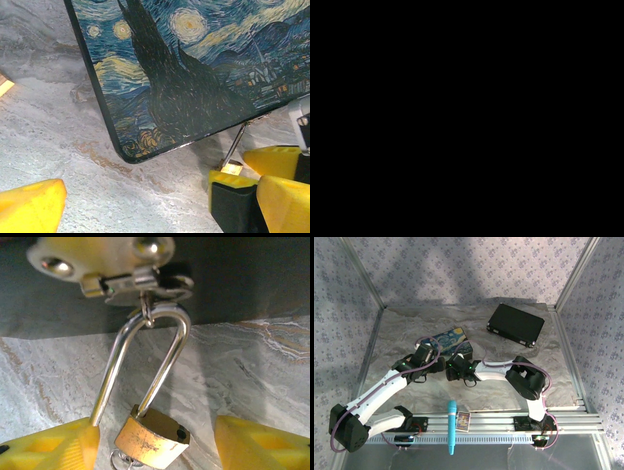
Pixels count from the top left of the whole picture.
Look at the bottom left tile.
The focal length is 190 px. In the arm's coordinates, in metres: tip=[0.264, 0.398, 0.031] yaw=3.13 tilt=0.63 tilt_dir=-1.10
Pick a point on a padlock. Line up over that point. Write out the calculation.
Padlock: at (150, 438)
Spot straight below the gripper: (157, 425)
Offset right in the image ≈ 0.000 m
Offset up in the image ≈ -0.003 m
Image right, in the arm's axes = (cos(yaw), sin(yaw)) = (cos(3.13), sin(3.13)) = (-1.000, 0.012)
Image up, in the arm's axes = (-sin(yaw), cos(yaw)) = (-0.012, -1.000)
Move = offset right × image right + offset up × image up = 0.000 × (-1.000, 0.012) + (-0.003) × (-0.012, -1.000) = (0.000, 0.003) m
Goal = tip + move = (0.264, 0.398) + (0.000, 0.003) = (0.264, 0.401) m
Distance to move = √(0.000² + 0.003²) = 0.003 m
Lined up before the move (within 0.02 m)? 0.003 < 0.02, so yes
